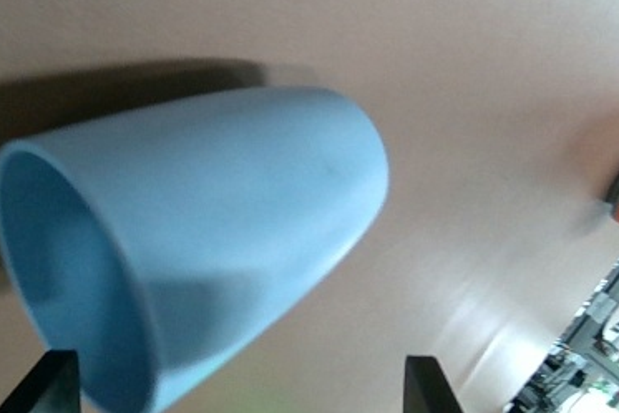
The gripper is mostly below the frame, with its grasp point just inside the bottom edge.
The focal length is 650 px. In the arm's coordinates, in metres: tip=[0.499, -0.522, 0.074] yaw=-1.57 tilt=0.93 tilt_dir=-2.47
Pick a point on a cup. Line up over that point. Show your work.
Cup: at (229, 199)
Going straight down, the gripper lands at: (88, 214)
Offset right in the image ~ 0.017 m
Offset up in the image ~ 0.043 m
Image right, in the arm's axes = (cos(yaw), sin(yaw)) = (cos(-1.57), sin(-1.57)) = (0.001, -1.000)
Image up, in the arm's axes = (-sin(yaw), cos(yaw)) = (1.000, 0.001)
Move = offset right * image right + offset up * image up = 0.017 * (0.001, -1.000) + 0.043 * (1.000, 0.001) = (0.043, -0.017) m
Target = tip + move = (0.499, -0.522) + (0.043, -0.017) = (0.542, -0.539) m
Distance to move = sqrt(0.043**2 + (-0.017)**2) = 0.046 m
Already lined up (within 0.02 m)? 0.046 >= 0.02, so no
